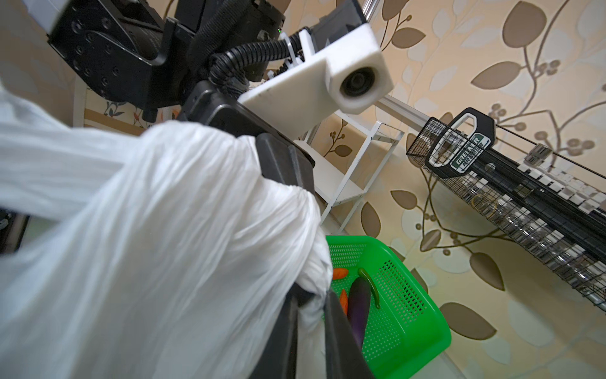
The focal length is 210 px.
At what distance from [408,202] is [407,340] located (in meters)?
0.327

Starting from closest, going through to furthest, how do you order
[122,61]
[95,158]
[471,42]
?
[95,158]
[122,61]
[471,42]

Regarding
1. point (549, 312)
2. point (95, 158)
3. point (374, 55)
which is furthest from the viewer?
point (549, 312)

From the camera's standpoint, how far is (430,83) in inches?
23.88

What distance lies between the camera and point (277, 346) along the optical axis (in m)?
0.063

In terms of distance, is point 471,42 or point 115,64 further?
point 471,42

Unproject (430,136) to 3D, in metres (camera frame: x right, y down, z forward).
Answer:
(0.253, -0.093, 0.447)

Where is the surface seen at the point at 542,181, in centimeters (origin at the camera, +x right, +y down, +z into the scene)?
(36.3, -0.3, 33.2)

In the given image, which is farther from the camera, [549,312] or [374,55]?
[549,312]

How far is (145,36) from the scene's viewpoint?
16.4 cm

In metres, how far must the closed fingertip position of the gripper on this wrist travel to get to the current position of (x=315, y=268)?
0.016

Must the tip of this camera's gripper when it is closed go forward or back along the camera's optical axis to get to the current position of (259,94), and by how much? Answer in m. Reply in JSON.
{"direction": "forward", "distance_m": 0.027}

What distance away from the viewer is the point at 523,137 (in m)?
0.463

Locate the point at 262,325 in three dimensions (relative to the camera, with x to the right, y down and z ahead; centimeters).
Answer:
(-1.9, 5.3, 8.4)

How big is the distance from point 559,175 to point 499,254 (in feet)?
0.773

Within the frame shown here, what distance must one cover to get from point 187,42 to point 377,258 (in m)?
0.588

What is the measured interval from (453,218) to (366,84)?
0.562 meters

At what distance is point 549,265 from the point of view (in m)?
0.321

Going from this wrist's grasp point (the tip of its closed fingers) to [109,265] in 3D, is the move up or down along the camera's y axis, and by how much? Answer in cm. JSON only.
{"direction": "up", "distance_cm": 3.3}

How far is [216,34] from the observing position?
0.143 m

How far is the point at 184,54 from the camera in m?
0.161

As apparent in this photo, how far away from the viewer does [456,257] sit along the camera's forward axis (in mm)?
542

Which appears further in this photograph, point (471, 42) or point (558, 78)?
point (471, 42)

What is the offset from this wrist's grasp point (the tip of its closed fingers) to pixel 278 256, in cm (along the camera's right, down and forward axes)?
(-1.3, -2.2, -0.5)

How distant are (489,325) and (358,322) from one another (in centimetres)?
33.0

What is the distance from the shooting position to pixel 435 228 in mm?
578

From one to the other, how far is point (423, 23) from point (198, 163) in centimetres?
81.1
